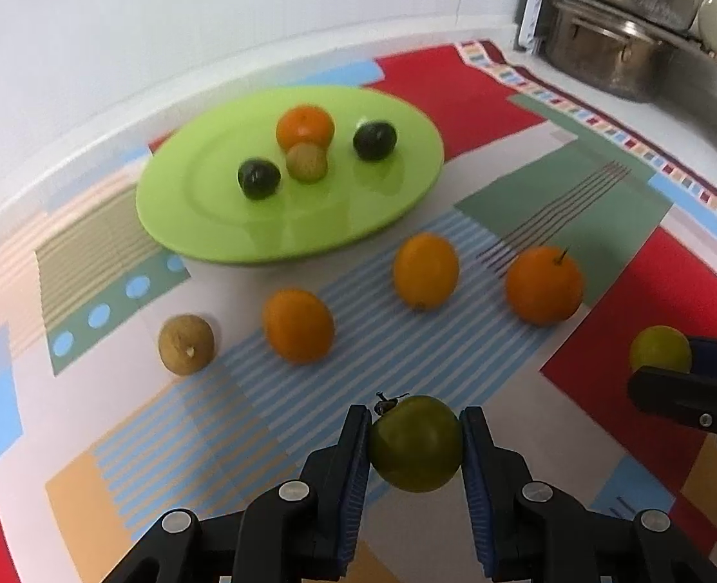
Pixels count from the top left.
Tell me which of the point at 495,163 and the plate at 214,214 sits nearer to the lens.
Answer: The plate at 214,214 sits closer.
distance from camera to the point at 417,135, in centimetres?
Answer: Approximately 27.3 centimetres.
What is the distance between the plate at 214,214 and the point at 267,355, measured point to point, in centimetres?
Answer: 10.8 centimetres or so.
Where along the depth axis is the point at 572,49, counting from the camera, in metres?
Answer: I'd say 0.408 metres.
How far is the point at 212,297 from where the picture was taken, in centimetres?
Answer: I'd estimate 20.7 centimetres.
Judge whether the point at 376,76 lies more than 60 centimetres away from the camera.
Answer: Nope
